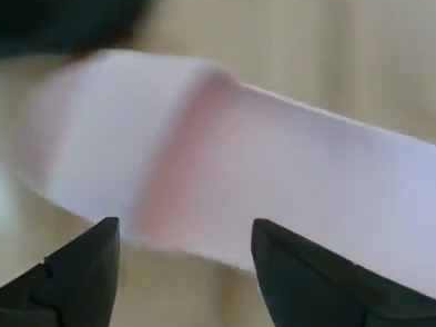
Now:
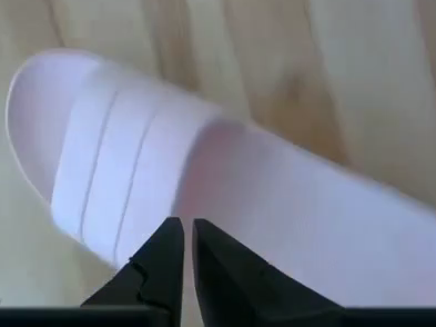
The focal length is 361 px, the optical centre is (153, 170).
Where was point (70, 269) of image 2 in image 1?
out of view
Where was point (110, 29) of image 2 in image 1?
out of view
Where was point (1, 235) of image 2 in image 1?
out of view
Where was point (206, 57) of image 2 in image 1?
out of view
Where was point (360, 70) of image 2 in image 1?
out of view
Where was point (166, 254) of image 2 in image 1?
on the gripper
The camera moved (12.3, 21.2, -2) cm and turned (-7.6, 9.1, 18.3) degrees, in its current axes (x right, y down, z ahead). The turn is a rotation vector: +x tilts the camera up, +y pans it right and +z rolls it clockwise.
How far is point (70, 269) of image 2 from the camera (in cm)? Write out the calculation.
In image 1: out of view, so can't triangulate
Depth ≈ 24.1 cm
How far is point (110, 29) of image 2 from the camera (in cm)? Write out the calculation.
In image 1: out of view, so can't triangulate
Depth ≈ 22.0 cm
